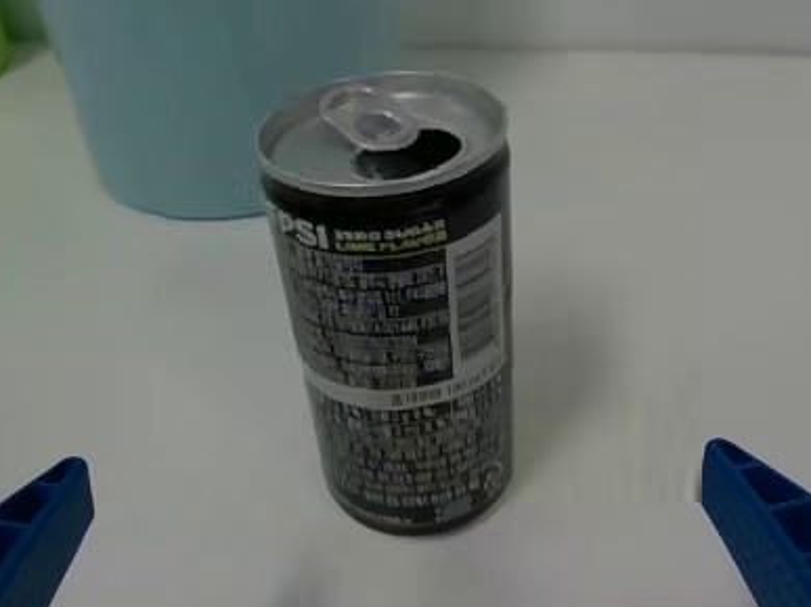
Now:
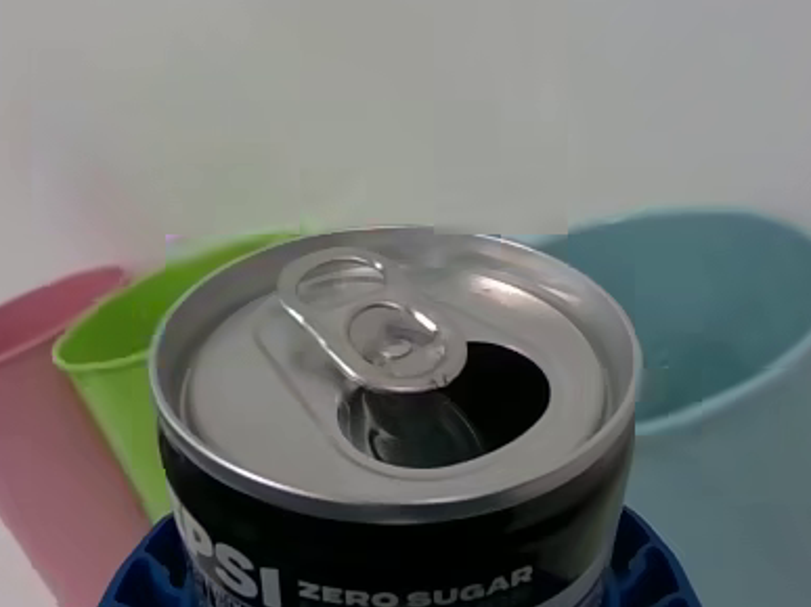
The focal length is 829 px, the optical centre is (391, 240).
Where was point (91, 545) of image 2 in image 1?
out of view
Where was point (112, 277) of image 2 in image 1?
out of view
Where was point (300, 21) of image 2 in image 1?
out of view
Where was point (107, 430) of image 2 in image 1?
out of view
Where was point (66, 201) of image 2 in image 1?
out of view
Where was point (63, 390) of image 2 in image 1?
out of view
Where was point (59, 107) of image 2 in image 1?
out of view
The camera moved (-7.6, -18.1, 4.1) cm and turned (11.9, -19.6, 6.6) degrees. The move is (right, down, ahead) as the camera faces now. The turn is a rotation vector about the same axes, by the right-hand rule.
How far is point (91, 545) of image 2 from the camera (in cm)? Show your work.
Match in image 1: out of view, so can't triangulate
Depth by eye: about 56.5 cm
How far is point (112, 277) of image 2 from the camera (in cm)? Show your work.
Match in image 1: out of view, so can't triangulate
Depth by eye: about 64.0 cm
